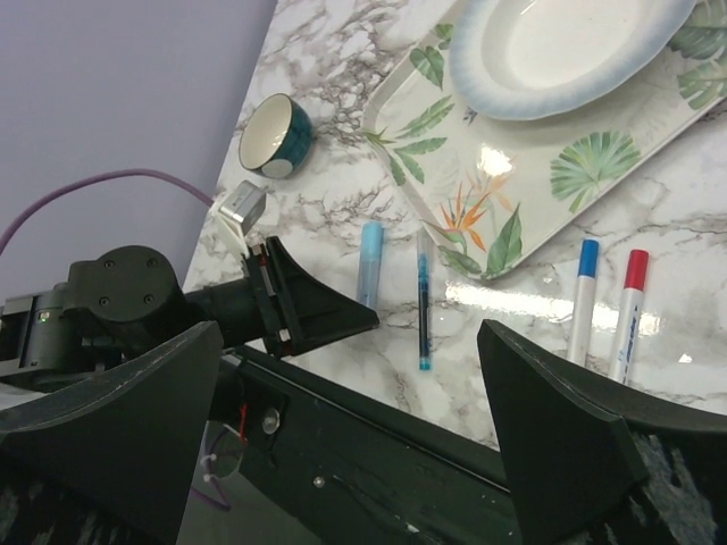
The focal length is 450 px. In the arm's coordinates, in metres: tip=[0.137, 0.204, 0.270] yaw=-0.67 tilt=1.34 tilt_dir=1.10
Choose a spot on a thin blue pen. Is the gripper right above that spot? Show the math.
Thin blue pen: at (423, 239)
Where the gripper would land: (578, 401)
Error right in the picture ≈ -0.123 m
Error up in the picture ≈ 0.176 m
Picture right, in the arm's axes = (cos(yaw), sin(yaw)) = (cos(-0.67), sin(-0.67)) = (0.784, -0.621)
Picture up, in the arm's axes = (-sin(yaw), cos(yaw)) = (0.621, 0.784)
Move = error right × picture right + error up × picture up = -0.123 × (0.784, -0.621) + 0.176 × (0.621, 0.784) = (0.013, 0.214) m
Goal = tip + move = (0.137, 0.204) + (0.013, 0.214) = (0.150, 0.418) m
Distance to move = √(0.013² + 0.214²) = 0.214 m
Lined up (within 0.02 m)? 0.214 ≥ 0.02, so no
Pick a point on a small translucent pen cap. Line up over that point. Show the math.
Small translucent pen cap: at (372, 235)
Where the gripper would land: (578, 401)
Error right in the picture ≈ -0.176 m
Error up in the picture ≈ 0.191 m
Picture right, in the arm's axes = (cos(yaw), sin(yaw)) = (cos(-0.67), sin(-0.67)) = (0.784, -0.621)
Picture up, in the arm's axes = (-sin(yaw), cos(yaw)) = (0.621, 0.784)
Move = error right × picture right + error up × picture up = -0.176 × (0.784, -0.621) + 0.191 × (0.621, 0.784) = (-0.019, 0.259) m
Goal = tip + move = (0.137, 0.204) + (-0.019, 0.259) = (0.118, 0.463) m
Distance to move = √((-0.019)² + 0.259²) = 0.260 m
Lined up to begin with (within 0.02 m)? 0.260 ≥ 0.02, so no
